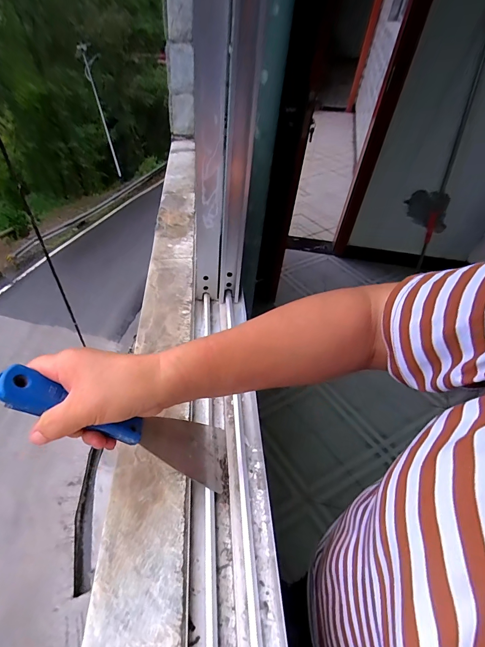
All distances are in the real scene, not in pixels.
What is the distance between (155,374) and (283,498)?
46.75 inches

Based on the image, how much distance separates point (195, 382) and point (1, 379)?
146 millimetres

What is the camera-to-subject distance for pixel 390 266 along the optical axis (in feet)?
7.887

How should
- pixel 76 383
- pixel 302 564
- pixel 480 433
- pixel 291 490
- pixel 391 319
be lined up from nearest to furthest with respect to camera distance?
pixel 480 433, pixel 76 383, pixel 391 319, pixel 302 564, pixel 291 490

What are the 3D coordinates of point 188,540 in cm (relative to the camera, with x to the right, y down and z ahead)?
(-4.9, 19.9, 28.3)

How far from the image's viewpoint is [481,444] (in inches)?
7.59

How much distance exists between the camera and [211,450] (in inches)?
13.21

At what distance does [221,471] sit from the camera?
0.327 m

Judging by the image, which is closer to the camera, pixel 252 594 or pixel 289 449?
pixel 252 594

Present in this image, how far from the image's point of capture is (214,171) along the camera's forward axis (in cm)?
40.6

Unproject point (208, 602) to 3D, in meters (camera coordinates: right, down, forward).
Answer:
(-0.028, 0.232, 0.253)

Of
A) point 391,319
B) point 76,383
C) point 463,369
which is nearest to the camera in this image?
point 76,383

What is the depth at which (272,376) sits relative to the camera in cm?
31.2

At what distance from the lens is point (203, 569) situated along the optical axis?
0.270 metres

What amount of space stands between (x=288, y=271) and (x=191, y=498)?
83.30 inches

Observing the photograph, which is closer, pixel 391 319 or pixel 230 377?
pixel 230 377

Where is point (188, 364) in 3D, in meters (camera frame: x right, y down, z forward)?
(-0.044, 0.034, 0.262)

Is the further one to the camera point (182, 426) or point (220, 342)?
point (182, 426)

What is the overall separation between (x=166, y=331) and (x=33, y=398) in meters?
0.249

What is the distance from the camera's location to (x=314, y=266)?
2387 mm

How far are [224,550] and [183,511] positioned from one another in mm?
51

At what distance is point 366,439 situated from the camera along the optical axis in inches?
56.86
